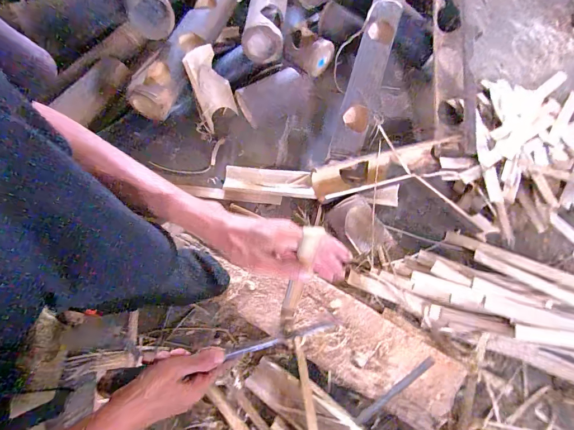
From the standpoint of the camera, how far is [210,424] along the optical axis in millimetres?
498

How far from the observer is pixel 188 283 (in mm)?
509

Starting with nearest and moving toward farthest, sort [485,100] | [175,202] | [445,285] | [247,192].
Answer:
[175,202] → [445,285] → [247,192] → [485,100]

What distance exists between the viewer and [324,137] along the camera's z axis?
2.177 ft

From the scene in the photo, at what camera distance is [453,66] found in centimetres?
70.6

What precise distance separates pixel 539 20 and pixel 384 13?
1.554 ft

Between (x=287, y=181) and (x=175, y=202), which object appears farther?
(x=287, y=181)

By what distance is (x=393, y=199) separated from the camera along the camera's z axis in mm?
636

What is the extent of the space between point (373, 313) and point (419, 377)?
111mm

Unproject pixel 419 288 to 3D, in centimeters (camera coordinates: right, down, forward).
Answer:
(23.1, 12.9, 56.3)

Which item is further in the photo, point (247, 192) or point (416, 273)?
point (247, 192)

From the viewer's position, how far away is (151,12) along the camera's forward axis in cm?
63.6

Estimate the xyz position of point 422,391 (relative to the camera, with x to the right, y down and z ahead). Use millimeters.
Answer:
(205, 267, 488)

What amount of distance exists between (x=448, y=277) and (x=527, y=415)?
0.24m

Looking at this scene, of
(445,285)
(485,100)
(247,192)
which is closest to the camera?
(445,285)

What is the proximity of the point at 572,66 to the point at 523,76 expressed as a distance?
14.8 cm

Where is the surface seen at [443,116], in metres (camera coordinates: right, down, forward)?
(0.340, -0.214, 0.700)

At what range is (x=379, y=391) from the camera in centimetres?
49.2

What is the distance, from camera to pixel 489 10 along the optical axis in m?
0.82

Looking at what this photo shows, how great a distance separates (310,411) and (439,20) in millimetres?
813

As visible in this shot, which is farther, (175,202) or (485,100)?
(485,100)

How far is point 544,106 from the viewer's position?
712 mm

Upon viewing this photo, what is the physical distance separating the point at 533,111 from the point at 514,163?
0.629 feet
